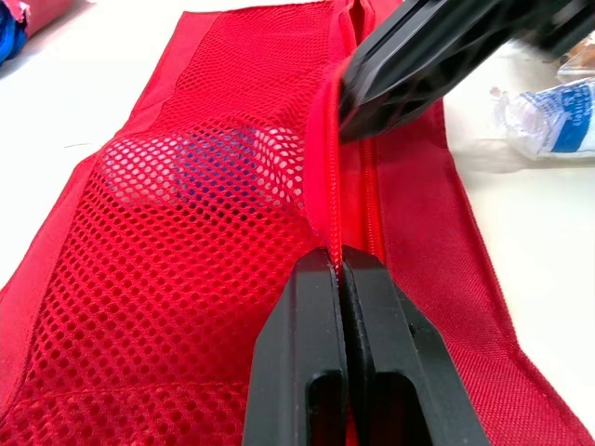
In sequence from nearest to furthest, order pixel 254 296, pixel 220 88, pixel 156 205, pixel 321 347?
1. pixel 321 347
2. pixel 254 296
3. pixel 156 205
4. pixel 220 88

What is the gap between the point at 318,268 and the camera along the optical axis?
0.07m

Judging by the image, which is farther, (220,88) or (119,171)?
(220,88)

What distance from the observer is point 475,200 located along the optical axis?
0.433 ft

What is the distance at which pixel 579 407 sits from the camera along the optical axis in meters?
0.09

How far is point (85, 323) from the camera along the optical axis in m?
0.10

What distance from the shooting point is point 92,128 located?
0.649 feet

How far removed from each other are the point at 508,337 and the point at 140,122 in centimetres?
18.3

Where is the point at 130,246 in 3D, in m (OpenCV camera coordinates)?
(-0.054, 0.008, 0.117)

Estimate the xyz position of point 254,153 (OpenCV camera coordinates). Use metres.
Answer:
(-0.016, -0.026, 0.135)

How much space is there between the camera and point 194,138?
143 mm

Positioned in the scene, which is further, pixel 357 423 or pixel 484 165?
pixel 484 165

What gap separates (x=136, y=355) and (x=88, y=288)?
29 millimetres

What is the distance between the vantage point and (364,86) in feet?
0.38

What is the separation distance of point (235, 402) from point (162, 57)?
0.725ft

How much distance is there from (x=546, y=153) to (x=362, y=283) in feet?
0.39

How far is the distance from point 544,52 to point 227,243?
0.12 meters

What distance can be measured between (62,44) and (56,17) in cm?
8.0

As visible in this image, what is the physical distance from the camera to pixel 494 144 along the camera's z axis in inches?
5.91

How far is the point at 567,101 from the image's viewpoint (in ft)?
0.46

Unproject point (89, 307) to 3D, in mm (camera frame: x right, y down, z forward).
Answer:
(-60, 24, 105)

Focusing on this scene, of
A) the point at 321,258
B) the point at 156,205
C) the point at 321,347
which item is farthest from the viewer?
the point at 156,205

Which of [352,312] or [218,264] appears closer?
[352,312]
